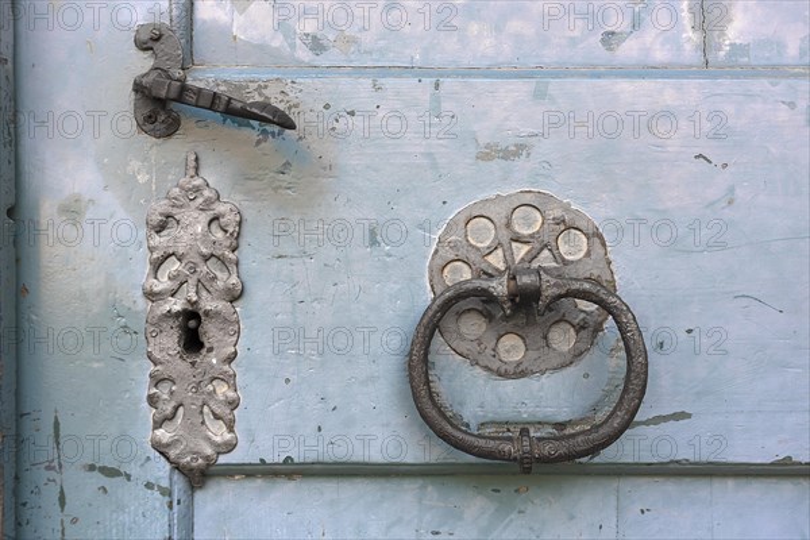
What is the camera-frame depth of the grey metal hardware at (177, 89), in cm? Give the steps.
Edge pixels: (135, 120), (293, 120)
Physical size across the line of sight: about 14.0 cm
Apparent size = 293 - 135 = 158 px
Focal length: about 820 px
Depth = focal length * physical size / apparent size = 820 * 14.0 / 158 = 72.7 cm
